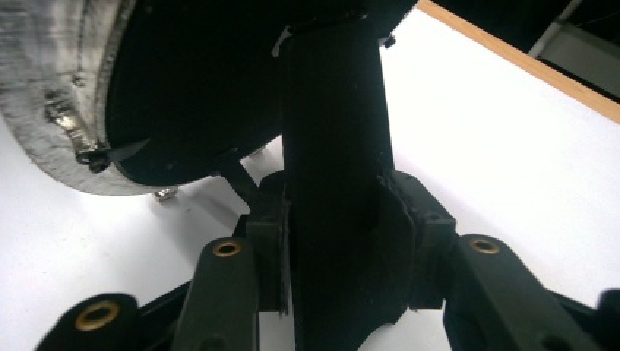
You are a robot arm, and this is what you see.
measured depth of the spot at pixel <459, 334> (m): 0.066
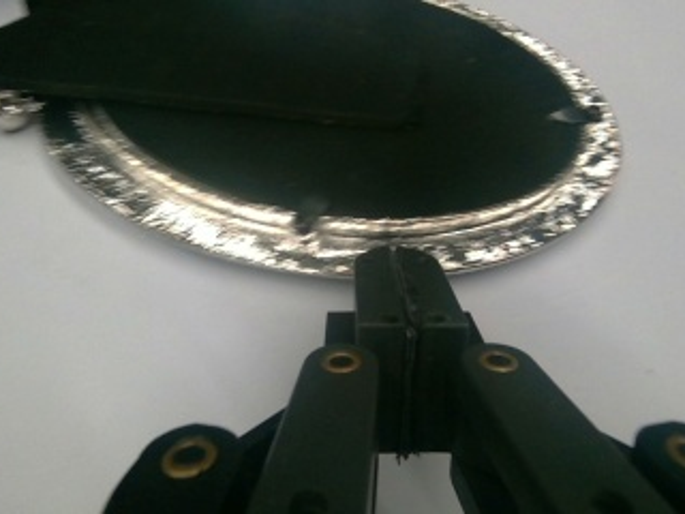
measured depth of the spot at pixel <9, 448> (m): 0.095
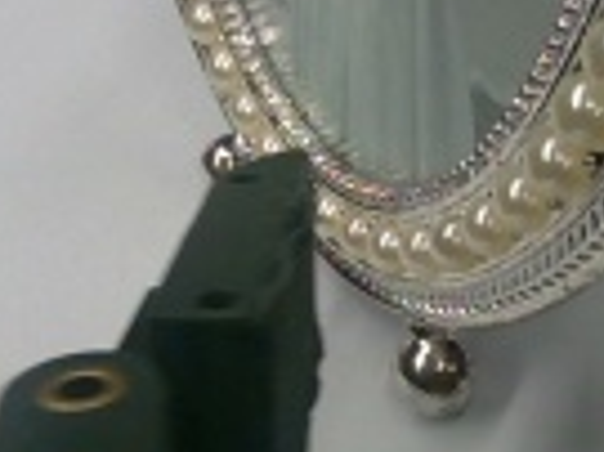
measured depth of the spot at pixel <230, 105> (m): 0.161
